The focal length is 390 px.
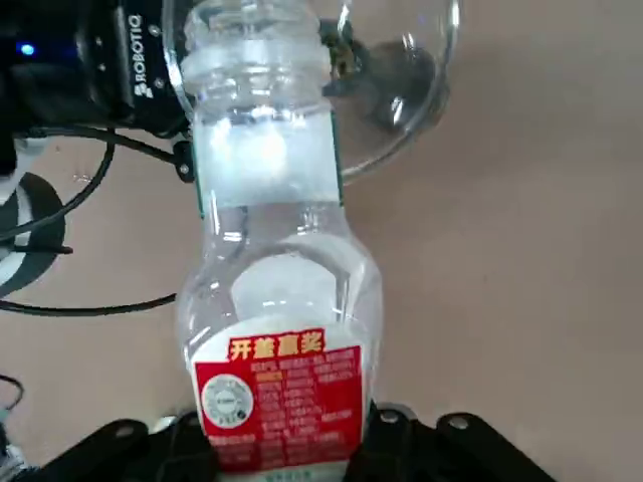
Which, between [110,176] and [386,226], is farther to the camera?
[110,176]

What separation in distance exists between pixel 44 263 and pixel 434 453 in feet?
1.251

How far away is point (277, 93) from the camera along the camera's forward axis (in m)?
0.102

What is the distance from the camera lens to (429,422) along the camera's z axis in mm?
586

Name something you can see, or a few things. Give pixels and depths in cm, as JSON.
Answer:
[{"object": "drink", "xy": [287, 267], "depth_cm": 9.8}]

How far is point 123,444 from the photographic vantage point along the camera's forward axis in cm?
9.9

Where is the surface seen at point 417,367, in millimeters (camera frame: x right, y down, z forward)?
(140, 184, 573)

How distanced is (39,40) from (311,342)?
8.63 inches

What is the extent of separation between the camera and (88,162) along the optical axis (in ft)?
2.259

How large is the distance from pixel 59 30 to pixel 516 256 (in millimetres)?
491

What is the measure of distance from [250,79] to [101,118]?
16.6 cm

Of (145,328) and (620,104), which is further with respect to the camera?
(145,328)

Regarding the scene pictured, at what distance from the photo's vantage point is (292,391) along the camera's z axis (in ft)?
0.304

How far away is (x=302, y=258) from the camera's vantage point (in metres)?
0.099

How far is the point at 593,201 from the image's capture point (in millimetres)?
442

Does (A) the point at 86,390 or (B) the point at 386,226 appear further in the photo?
(A) the point at 86,390

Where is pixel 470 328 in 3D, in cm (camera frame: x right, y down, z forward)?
(20.2, 11.8, 53.0)

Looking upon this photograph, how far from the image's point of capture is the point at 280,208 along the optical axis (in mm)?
102
